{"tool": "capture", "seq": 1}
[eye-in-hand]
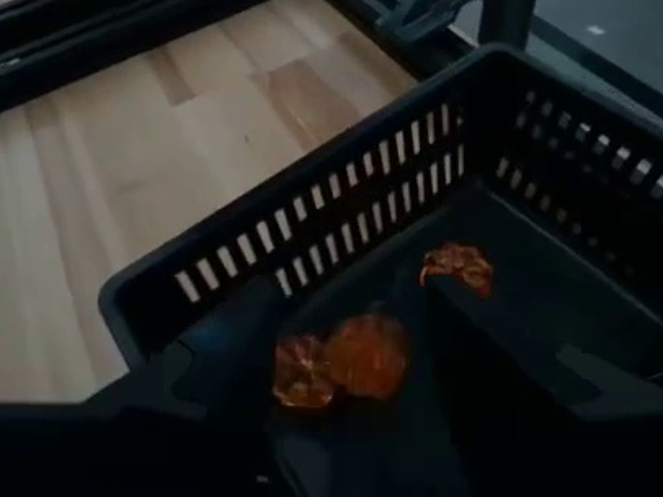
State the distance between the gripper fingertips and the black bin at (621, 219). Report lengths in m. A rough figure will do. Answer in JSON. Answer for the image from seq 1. {"value_m": 0.11}
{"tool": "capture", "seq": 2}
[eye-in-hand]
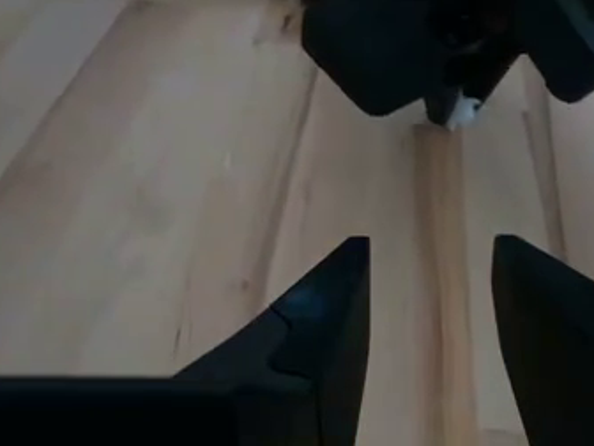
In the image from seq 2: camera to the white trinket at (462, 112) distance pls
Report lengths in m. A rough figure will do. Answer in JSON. {"value_m": 0.36}
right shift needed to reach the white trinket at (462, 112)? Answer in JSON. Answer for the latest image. {"value": true}
